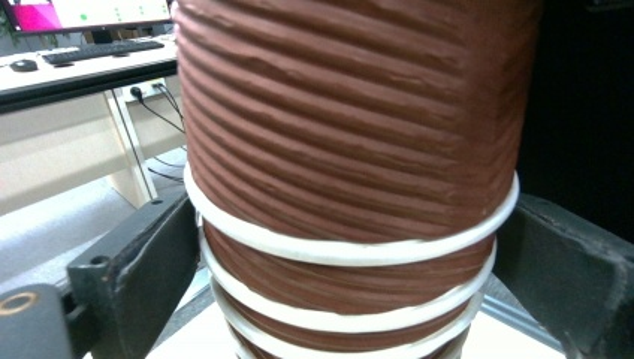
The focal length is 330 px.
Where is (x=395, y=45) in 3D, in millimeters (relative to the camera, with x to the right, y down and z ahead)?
(10, -17, 41)

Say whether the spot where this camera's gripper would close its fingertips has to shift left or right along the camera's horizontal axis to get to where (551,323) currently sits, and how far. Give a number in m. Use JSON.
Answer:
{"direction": "right", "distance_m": 0.044}

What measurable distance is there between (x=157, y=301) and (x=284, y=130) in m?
0.055

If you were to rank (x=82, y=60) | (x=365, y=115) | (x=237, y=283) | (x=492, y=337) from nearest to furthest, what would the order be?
(x=365, y=115) → (x=237, y=283) → (x=492, y=337) → (x=82, y=60)

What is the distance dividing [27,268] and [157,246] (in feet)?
5.635

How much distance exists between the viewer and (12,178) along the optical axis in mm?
1079

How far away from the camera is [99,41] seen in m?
1.454

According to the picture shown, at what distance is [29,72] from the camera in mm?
1060

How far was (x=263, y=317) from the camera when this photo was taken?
65mm

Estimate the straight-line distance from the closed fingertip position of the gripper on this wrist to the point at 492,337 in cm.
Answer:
32.9

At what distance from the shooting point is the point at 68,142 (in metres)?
1.162

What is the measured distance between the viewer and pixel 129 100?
1.250 metres

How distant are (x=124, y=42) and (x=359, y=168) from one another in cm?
176.0

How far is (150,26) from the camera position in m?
1.509

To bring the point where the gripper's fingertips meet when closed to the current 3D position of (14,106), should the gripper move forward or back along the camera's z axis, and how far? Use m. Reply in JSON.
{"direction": "forward", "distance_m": 0.550}

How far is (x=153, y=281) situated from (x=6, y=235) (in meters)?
1.983

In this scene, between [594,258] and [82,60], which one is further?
[82,60]

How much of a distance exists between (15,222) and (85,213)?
1.011 ft

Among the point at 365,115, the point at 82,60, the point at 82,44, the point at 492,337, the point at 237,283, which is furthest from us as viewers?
the point at 82,44

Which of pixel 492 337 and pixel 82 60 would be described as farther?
pixel 82 60

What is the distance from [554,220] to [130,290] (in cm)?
9.2

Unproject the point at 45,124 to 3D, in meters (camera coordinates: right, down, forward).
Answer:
(-0.926, -0.188, 1.097)

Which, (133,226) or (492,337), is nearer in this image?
(133,226)

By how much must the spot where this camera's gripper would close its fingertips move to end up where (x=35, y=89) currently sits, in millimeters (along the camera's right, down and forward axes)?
(-608, -201, 570)

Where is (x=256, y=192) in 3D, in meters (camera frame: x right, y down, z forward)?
(-0.010, 0.002, 0.053)

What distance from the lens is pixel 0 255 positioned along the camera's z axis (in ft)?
4.505

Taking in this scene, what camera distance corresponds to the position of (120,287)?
6.1 cm
